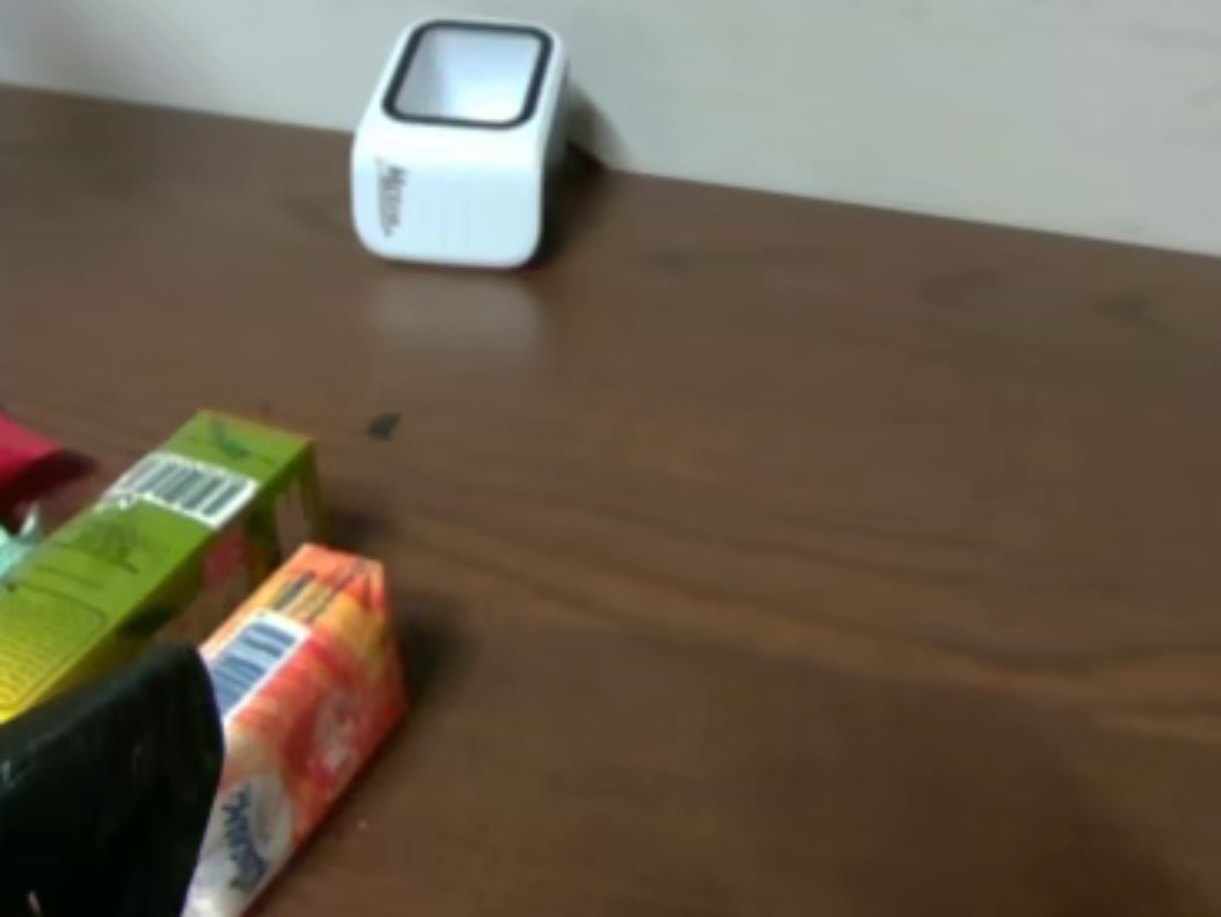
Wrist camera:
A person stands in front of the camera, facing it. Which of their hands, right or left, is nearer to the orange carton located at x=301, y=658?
Right.
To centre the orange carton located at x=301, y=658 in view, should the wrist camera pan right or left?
Left.
